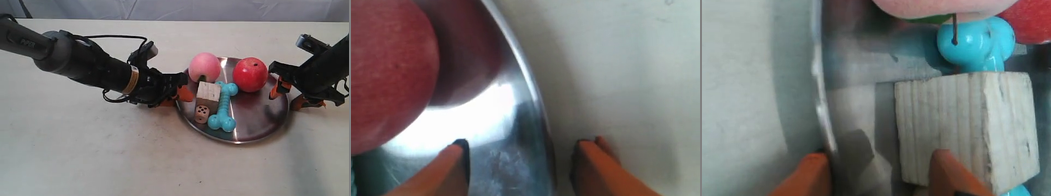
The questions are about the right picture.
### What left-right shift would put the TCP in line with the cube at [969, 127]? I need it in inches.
Close to 1.3 in to the right.

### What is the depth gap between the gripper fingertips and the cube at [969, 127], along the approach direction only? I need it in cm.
0.9 cm ahead.

